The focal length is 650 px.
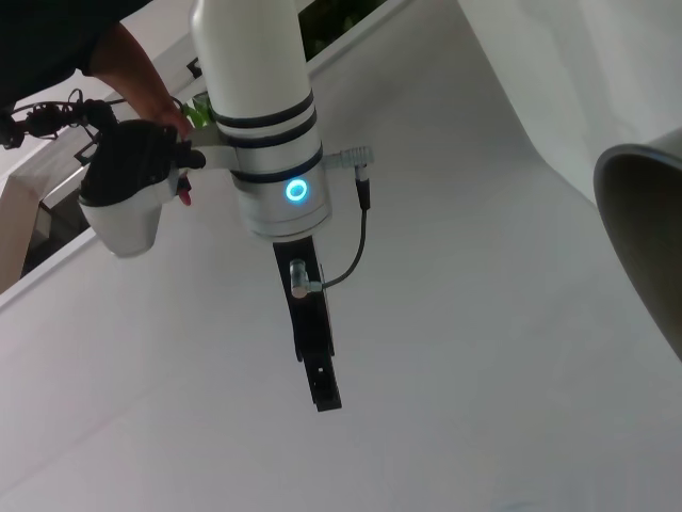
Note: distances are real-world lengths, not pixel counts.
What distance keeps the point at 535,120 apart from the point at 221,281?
53.4 centimetres

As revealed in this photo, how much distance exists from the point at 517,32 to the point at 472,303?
283mm

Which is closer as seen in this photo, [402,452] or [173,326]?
[402,452]

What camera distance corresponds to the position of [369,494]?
639 mm

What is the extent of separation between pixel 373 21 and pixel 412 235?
66.0 cm

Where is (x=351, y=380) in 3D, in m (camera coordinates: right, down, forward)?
(0.020, 0.140, 0.745)

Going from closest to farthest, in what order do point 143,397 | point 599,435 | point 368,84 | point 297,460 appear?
1. point 599,435
2. point 297,460
3. point 143,397
4. point 368,84

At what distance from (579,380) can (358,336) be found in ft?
0.895

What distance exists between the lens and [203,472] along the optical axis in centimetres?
78.5

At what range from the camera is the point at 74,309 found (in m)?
1.248

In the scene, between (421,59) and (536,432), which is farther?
(421,59)

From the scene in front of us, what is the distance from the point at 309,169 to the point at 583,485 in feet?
1.134

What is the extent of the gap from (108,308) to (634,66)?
0.983 m

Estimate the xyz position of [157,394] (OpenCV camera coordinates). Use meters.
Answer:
(-0.253, 0.194, 0.936)

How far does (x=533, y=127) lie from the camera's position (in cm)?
77.9

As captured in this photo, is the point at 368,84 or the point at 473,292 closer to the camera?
the point at 473,292

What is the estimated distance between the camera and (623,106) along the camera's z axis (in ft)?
1.612

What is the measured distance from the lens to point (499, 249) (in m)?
0.751

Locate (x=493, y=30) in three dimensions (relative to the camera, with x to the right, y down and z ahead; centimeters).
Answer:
(16.5, -23.5, 67.4)

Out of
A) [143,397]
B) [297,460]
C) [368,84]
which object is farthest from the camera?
[368,84]

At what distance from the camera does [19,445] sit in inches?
41.18

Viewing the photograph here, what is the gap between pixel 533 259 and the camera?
713 millimetres

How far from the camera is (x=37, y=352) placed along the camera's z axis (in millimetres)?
1221
